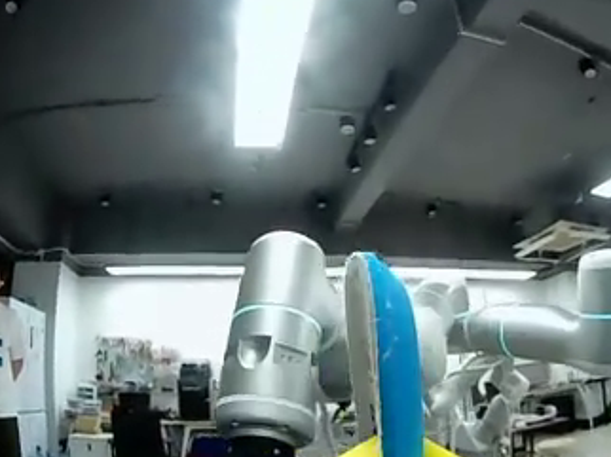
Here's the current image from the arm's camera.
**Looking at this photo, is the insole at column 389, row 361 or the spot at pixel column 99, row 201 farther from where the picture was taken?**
The spot at pixel column 99, row 201

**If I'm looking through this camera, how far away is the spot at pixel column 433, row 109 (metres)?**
About 2.78 m

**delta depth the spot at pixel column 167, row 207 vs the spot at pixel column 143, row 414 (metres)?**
About 1.74 m

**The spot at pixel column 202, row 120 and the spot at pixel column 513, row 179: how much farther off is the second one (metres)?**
About 0.90 m

